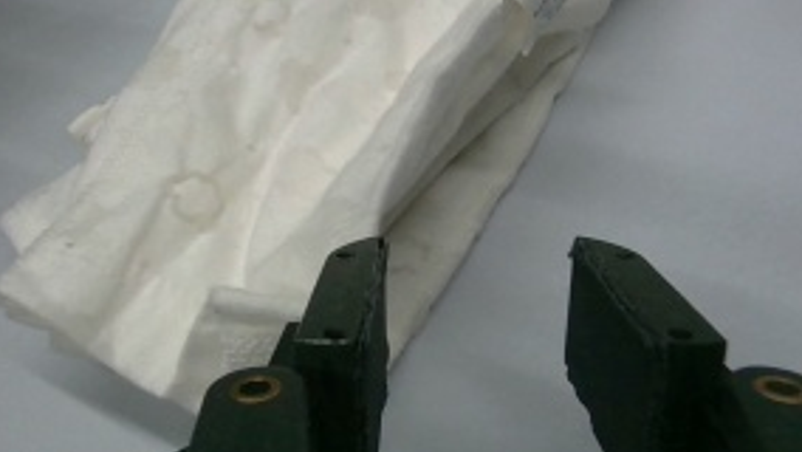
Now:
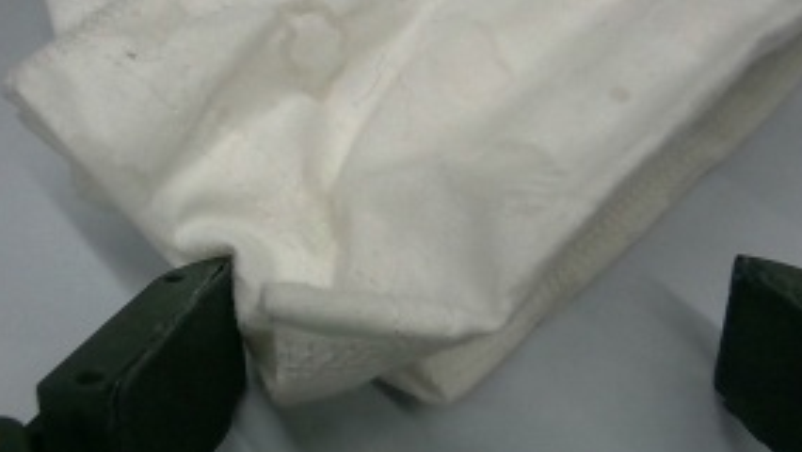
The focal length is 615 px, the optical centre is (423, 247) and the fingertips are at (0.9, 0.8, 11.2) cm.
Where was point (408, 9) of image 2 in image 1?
[259, 156]
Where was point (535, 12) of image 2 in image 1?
[344, 131]
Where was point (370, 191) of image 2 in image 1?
[259, 278]
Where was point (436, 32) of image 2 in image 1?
[281, 164]
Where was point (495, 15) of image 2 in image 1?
[318, 141]
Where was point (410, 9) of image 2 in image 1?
[262, 156]
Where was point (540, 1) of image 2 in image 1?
[346, 122]
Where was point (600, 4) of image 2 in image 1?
[384, 110]
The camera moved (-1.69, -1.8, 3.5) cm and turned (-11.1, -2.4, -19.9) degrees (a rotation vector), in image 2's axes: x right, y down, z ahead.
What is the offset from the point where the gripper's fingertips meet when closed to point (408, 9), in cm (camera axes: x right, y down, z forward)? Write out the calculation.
Match in image 1: (259, 156)
Lens distortion: small
With the camera's turn undone = (259, 156) rotated by (11.1, 2.4, 19.9) degrees = (341, -17)
Shift in x = 341 − 408 = -67 px
Pixels from centre = 341 − 423 = -82 px
Depth = (focal length × move right − pixels from centre × move ahead) ÷ shift = (615 × (-1.69) − (-82) × 3.5) ÷ (-67) = (-1039.35 − (-287)) ÷ (-67) = -752.35 ÷ (-67) = 11.2 cm
Right of the camera = (x − centre x) × depth ÷ focal length = (408 − 423) × 11.2 ÷ 615 = -0.3 cm
Down from the camera = (y − centre y) × depth ÷ focal length = (9 − 247) × 11.2 ÷ 615 = -4.3 cm
From the fingertips = (right, down, depth) − fingertips = (-0.3, -4.3, 11.2) − (0.9, 0.8, 11.2) = (-1.2, -5.1, 0.0) cm
Between the fingers? no
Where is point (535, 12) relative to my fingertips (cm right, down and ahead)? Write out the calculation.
Match in image 1: (344, 131)
Lens distortion: small
With the camera's turn undone = (344, 131) rotated by (11.1, 2.4, 19.9) degrees = (434, -13)
Shift in x = 434 − 535 = -101 px
Pixels from centre = 434 − 423 = 11 px
Depth = (focal length × move right − pixels from centre × move ahead) ÷ shift = (615 × (-1.69) − 11 × 3.5) ÷ (-101) = (-1039.35 − 38.5) ÷ (-101) = -1077.85 ÷ (-101) = 10.7 cm
Right of the camera = (x − centre x) × depth ÷ focal length = (535 − 423) × 10.7 ÷ 615 = 1.9 cm
Down from the camera = (y − centre y) × depth ÷ focal length = (12 − 247) × 10.7 ÷ 615 = -4.1 cm
From the fingertips = (right, down, depth) − fingertips = (1.9, -4.1, 10.7) − (0.9, 0.8, 11.2) = (1.0, -4.9, -0.5) cm
Between the fingers? no
